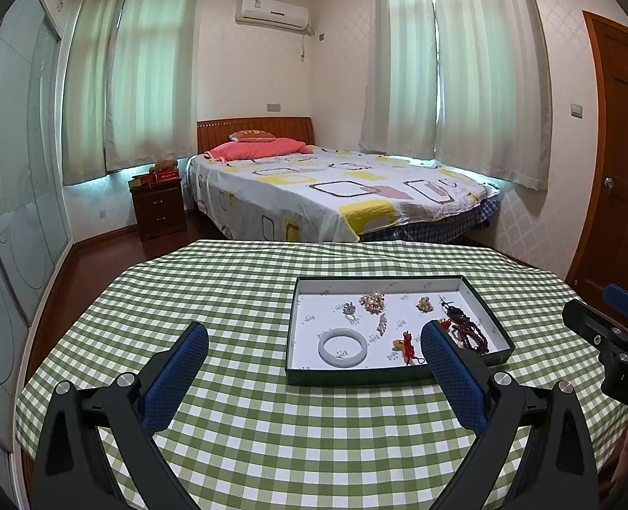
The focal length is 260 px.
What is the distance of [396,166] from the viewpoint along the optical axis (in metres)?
1.621

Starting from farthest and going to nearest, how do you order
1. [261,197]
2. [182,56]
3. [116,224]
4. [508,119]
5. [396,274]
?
[116,224]
[182,56]
[508,119]
[261,197]
[396,274]

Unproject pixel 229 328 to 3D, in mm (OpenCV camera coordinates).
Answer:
(-135, 118, 390)

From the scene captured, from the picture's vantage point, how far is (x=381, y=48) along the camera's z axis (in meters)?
1.690

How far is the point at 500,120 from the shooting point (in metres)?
1.202

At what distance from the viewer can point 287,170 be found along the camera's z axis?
136.6cm

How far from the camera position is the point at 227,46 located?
1.930 m

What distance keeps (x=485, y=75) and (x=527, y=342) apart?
175.5 centimetres

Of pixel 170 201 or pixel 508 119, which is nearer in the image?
pixel 508 119

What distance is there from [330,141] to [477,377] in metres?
2.942

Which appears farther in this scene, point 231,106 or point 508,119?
point 231,106

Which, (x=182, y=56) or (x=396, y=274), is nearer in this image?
(x=396, y=274)

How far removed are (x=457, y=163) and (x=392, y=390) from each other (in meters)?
1.803

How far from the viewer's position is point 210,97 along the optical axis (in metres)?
2.092

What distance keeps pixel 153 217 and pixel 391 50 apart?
2446 mm

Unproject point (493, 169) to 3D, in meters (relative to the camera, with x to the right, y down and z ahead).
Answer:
(1.191, -0.559, 1.361)

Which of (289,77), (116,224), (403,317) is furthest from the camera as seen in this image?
(289,77)

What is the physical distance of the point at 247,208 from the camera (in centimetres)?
116.5

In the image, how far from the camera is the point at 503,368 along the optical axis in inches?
11.27

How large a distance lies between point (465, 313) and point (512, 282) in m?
0.222

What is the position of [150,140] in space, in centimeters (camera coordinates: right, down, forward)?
(-147.8, -102.2, 184.6)

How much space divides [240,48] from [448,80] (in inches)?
81.31

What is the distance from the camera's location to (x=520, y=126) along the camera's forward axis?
1.104 m
